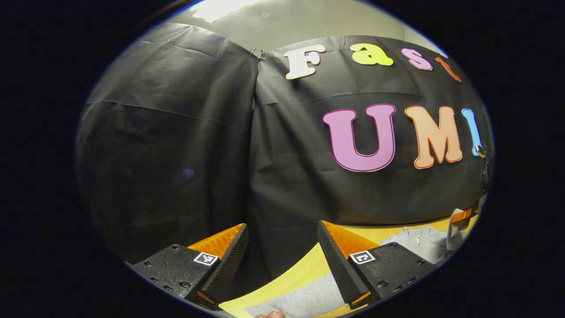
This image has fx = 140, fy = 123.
From the viewpoint of this photo, the spot at pixel (229, 160) is 55.2 cm away.
Depth-wise, of the spot at pixel (325, 81) and the spot at pixel (214, 107), the nearer is the spot at pixel (214, 107).
The camera is separated from the spot at pixel (231, 173) by 55.8 cm.
The range from the camera to the spot at pixel (227, 202) is 51.8 cm.
The range from the camera to the spot at pixel (239, 213) is 58.4 cm.
The spot at pixel (356, 140) has a depth from the camera of 52.1 cm.
